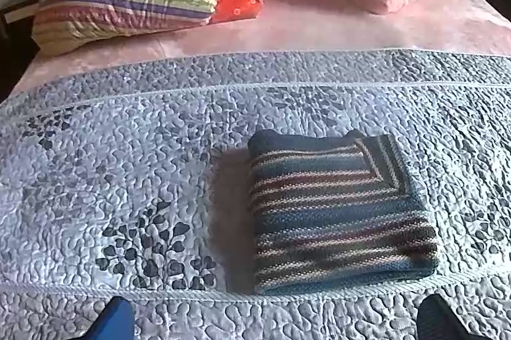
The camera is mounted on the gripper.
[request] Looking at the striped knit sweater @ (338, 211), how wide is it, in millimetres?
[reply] 252 millimetres
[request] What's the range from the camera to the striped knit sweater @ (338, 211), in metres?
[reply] 0.537 metres
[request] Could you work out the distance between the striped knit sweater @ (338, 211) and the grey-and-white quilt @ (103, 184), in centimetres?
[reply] 43.7 centimetres
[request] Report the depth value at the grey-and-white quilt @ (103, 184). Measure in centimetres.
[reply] 66.3 centimetres
